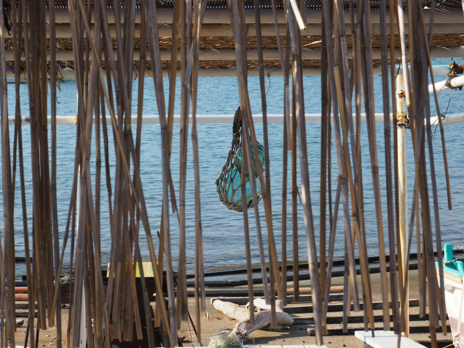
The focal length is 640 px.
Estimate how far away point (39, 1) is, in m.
2.33
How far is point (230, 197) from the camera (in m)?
4.01
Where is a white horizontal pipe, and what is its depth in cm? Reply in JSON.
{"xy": [234, 71], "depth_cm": 430.5}
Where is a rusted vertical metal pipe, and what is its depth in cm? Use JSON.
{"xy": [402, 181], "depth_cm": 419.5}
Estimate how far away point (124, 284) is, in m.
2.27
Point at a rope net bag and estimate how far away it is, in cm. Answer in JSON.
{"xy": [236, 171], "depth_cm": 395.2}
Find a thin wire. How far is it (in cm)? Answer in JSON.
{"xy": [442, 116], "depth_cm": 375.7}
